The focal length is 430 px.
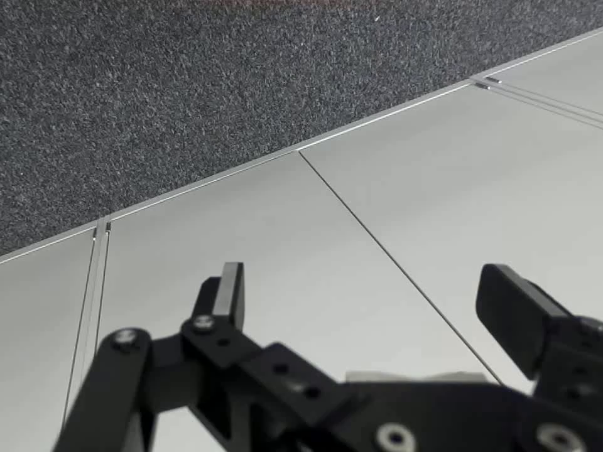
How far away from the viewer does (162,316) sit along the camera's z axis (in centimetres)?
89.0

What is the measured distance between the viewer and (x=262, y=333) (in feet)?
2.578

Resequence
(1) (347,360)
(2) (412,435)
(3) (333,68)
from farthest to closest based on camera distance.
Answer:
(3) (333,68)
(1) (347,360)
(2) (412,435)

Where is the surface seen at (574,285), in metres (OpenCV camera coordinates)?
(0.433, 0.095, 0.716)

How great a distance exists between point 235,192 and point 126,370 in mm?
1174

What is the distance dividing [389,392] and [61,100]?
1.290 meters

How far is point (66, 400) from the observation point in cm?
76.3

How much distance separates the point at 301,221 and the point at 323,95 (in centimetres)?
51.4

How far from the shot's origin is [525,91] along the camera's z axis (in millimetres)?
1315

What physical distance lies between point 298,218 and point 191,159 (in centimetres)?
46.4

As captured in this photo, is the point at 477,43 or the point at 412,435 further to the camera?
the point at 477,43

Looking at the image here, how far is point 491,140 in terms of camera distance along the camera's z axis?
113.8cm

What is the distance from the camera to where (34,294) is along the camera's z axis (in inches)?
42.26

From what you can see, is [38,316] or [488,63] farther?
[488,63]

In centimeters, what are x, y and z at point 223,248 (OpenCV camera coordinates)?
(-19.1, 5.4, 103.8)

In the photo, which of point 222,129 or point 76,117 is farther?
point 222,129

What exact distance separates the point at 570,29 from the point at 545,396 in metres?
1.839

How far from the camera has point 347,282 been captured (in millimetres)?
842

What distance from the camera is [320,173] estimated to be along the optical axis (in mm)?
1221

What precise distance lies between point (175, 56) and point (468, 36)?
0.936 meters

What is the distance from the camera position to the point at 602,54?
139.4 centimetres

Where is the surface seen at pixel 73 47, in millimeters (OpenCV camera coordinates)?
(-591, -463, 1076)

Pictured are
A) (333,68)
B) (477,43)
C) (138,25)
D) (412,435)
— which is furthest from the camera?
(477,43)
